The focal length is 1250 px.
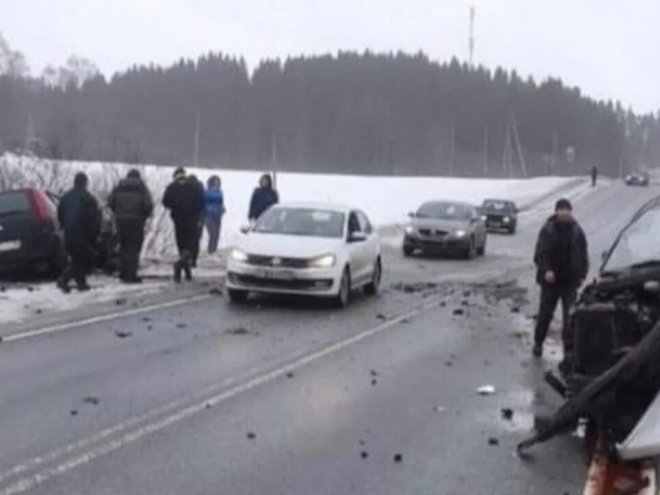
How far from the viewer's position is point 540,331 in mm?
14207

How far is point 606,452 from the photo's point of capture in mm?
8649

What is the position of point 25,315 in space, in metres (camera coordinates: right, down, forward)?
(-4.00, 0.89, 16.52)

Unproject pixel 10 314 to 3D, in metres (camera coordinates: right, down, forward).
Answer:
(-4.22, 0.89, 16.63)

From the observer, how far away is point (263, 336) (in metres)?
14.9

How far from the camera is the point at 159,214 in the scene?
30.4 m

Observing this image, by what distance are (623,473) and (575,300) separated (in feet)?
20.0

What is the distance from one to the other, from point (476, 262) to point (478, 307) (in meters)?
12.0

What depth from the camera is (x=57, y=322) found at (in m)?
15.8

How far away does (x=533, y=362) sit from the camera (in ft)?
44.5

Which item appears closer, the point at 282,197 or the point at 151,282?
the point at 151,282

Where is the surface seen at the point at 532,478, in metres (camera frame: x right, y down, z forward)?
(1.29, 1.47, 7.99)

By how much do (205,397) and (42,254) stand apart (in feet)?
35.0

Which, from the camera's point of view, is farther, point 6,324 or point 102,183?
point 102,183

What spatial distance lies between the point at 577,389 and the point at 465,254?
23.7 meters

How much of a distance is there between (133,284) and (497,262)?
13887 millimetres

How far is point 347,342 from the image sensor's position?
48.3 ft

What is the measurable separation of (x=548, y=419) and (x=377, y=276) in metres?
12.3

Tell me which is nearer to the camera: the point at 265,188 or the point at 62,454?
the point at 62,454

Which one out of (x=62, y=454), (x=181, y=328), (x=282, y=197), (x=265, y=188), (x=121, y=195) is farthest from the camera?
(x=282, y=197)

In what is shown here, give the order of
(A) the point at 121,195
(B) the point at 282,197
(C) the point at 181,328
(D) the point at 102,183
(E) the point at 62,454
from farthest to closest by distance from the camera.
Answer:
(B) the point at 282,197 → (D) the point at 102,183 → (A) the point at 121,195 → (C) the point at 181,328 → (E) the point at 62,454

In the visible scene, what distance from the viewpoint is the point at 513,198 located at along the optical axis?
251ft

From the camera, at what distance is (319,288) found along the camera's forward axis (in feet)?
59.4
